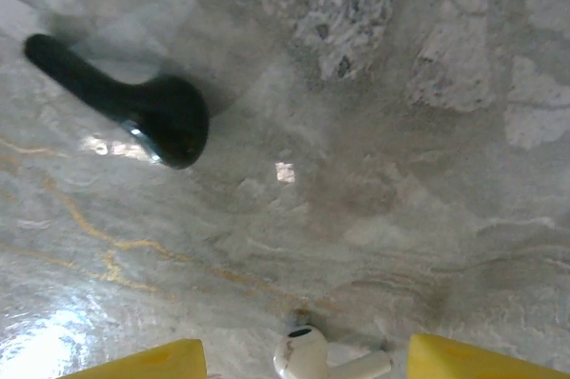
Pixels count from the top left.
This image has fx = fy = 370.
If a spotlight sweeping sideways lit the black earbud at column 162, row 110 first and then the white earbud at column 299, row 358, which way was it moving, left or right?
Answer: Right
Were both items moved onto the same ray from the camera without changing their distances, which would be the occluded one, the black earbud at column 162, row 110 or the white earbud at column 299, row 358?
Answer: The white earbud
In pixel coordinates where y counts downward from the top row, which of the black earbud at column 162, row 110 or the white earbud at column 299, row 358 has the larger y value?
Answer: The white earbud
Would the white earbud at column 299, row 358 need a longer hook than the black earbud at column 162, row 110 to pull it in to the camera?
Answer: Yes
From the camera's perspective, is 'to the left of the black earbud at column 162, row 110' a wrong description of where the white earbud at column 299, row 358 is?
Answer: Yes
